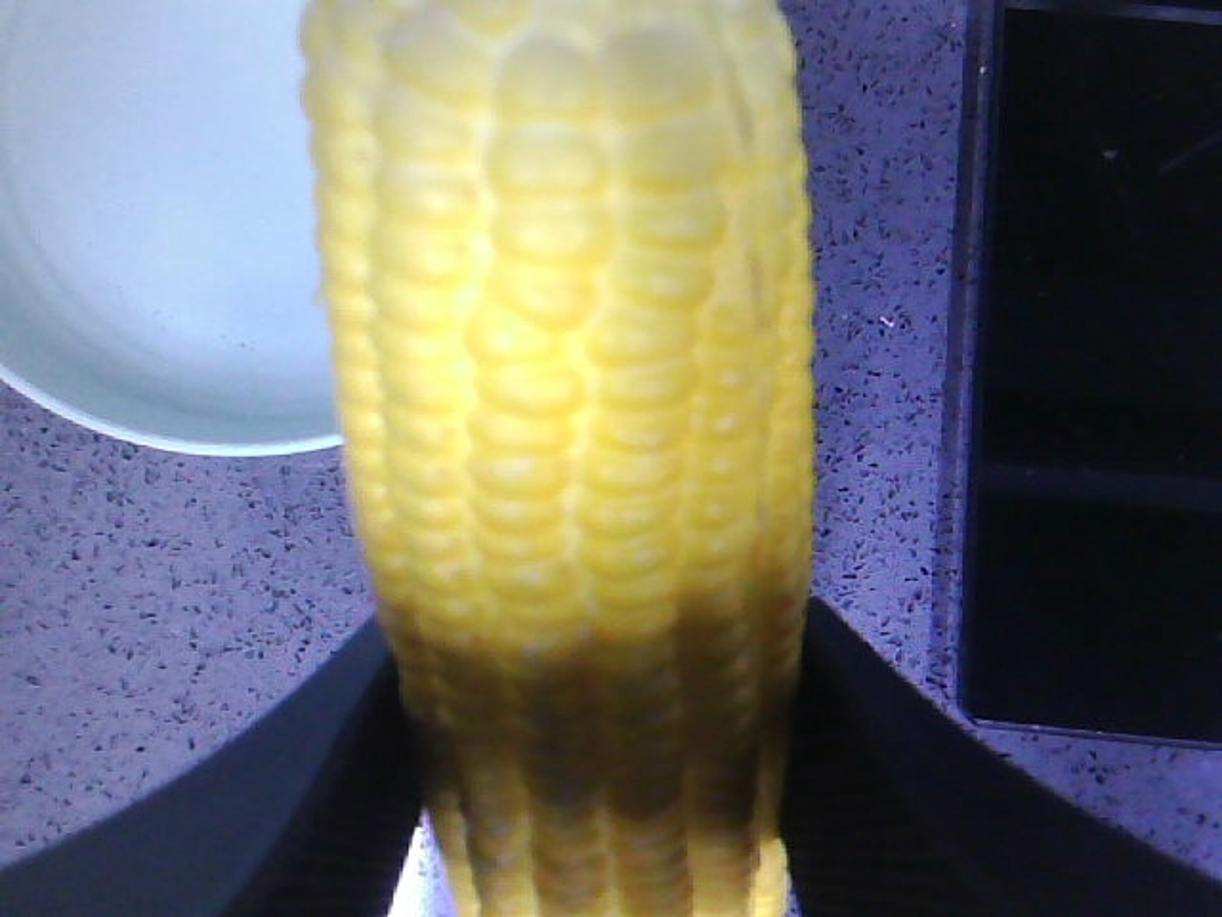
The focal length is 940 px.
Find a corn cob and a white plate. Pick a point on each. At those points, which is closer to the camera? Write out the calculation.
Corn cob: pixel (566, 214), depth ≈ 6.8 cm
White plate: pixel (163, 323), depth ≈ 24.7 cm
Comparison: 6.8 < 24.7
Answer: corn cob
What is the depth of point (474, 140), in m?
0.067
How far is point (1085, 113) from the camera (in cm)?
24.7
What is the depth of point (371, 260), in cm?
7.1
